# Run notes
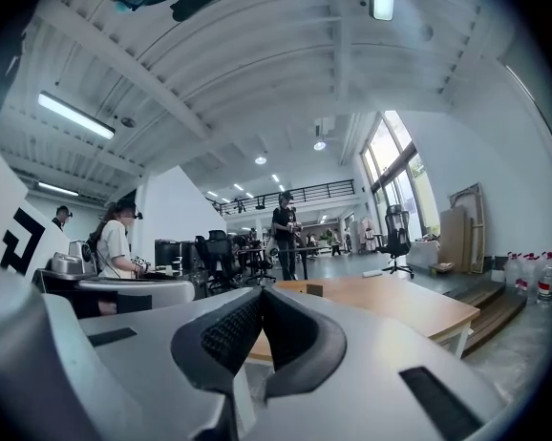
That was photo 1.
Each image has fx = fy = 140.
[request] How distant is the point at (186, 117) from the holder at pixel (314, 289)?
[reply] about 2.19 metres
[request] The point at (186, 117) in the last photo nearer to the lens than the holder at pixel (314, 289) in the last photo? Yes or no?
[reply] no
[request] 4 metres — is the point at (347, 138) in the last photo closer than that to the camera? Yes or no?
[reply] no
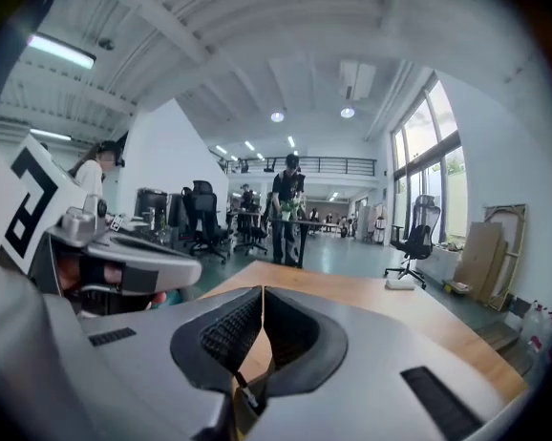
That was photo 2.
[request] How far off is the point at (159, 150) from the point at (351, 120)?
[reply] about 6.76 metres
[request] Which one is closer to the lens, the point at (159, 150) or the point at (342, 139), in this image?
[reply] the point at (159, 150)
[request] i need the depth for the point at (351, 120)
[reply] about 4.91 metres
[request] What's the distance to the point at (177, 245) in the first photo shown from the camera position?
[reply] about 2.75 metres
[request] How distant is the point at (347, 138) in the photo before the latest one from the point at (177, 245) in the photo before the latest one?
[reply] about 6.51 metres
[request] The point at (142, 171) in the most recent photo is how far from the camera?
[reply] about 1.96 metres
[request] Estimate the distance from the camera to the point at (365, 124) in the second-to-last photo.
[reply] about 3.99 metres
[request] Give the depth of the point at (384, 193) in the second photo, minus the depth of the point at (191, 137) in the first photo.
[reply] 2.63 metres
